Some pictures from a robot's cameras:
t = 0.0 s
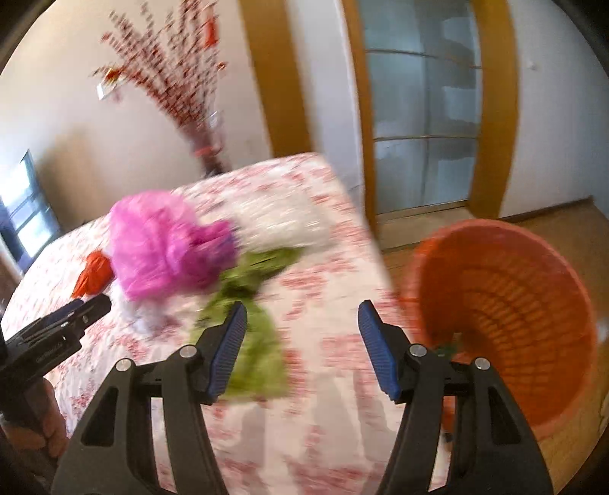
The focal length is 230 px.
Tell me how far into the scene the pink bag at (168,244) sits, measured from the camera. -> 19.7 cm
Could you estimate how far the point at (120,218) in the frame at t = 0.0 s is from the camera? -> 20.0 cm
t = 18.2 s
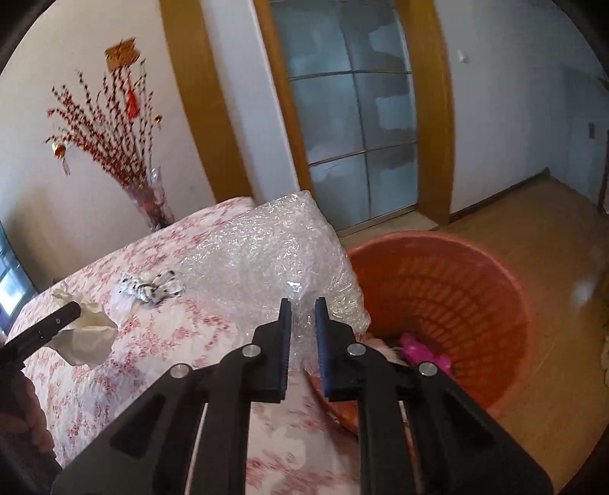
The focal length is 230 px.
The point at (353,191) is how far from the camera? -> 148.3 cm
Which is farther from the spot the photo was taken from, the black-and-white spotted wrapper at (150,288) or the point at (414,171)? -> the point at (414,171)
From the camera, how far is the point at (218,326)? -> 24.8 cm
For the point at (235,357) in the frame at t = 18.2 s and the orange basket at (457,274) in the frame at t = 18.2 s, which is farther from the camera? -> the orange basket at (457,274) in the frame at t = 18.2 s
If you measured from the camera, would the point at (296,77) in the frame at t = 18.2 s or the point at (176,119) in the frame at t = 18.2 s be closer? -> the point at (176,119) in the frame at t = 18.2 s
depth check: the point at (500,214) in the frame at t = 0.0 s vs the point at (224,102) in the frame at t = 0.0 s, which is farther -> the point at (500,214) in the frame at t = 0.0 s
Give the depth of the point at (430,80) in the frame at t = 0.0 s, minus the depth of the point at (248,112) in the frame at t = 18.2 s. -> 12.7 cm
